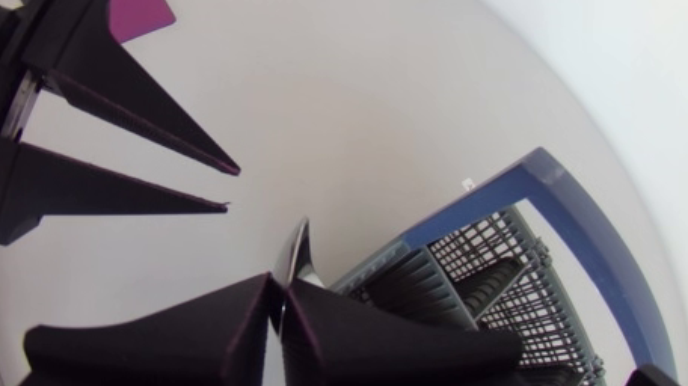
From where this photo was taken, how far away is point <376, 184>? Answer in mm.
327 mm
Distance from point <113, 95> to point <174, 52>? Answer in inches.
13.1 in
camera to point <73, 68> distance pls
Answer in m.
0.071 m
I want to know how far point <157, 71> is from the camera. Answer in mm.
333 mm
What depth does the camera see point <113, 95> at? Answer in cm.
8.2 cm
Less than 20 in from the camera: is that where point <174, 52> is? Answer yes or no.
yes
